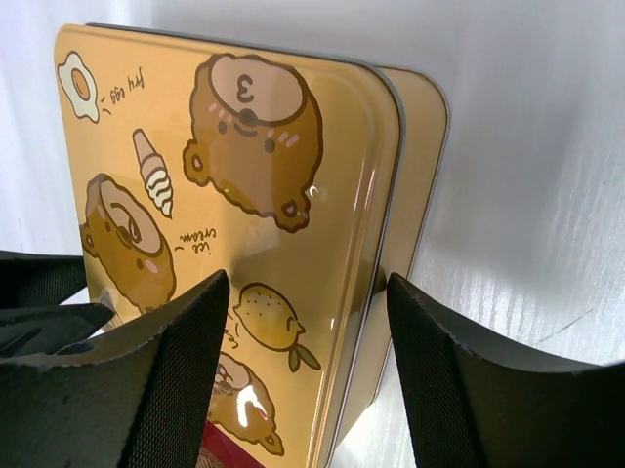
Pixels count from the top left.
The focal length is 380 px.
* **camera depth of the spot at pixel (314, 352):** 137 millimeters
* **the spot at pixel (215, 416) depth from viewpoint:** 192 millimeters
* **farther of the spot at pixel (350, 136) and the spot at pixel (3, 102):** the spot at pixel (3, 102)
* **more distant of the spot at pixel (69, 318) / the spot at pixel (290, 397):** the spot at pixel (69, 318)
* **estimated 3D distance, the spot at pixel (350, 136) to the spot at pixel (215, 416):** 159 millimeters
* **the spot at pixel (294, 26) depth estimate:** 173 millimeters
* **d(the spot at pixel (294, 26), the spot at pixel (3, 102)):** 377 millimeters
